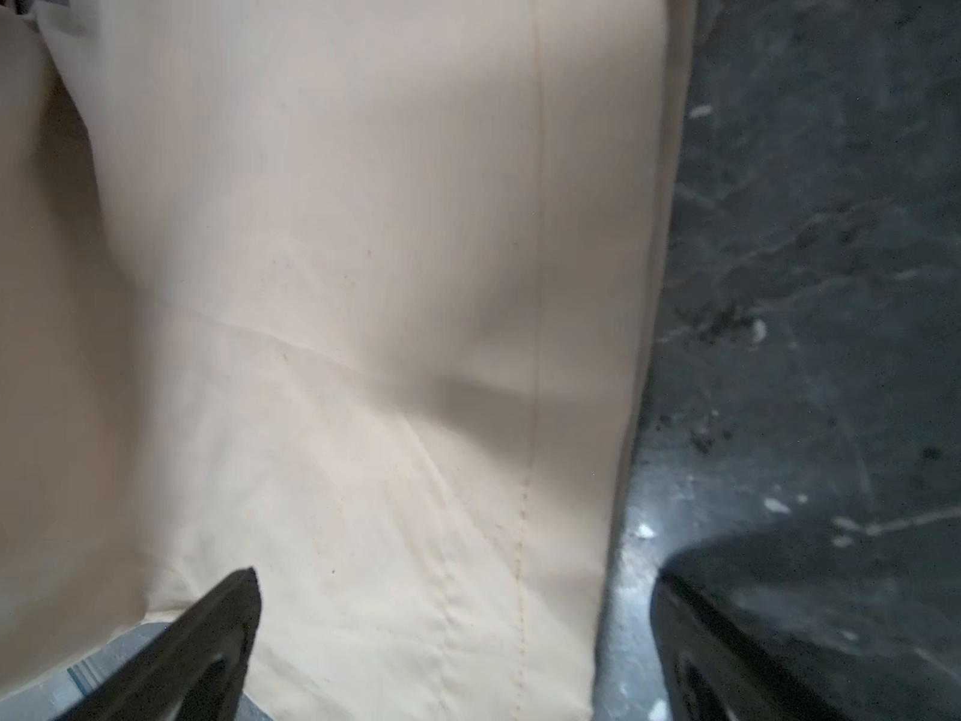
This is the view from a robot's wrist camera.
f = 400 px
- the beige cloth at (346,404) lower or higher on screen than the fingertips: Higher
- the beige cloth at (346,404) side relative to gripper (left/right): Left
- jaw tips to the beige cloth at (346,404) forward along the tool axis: 5.0 cm
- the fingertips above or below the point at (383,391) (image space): Below
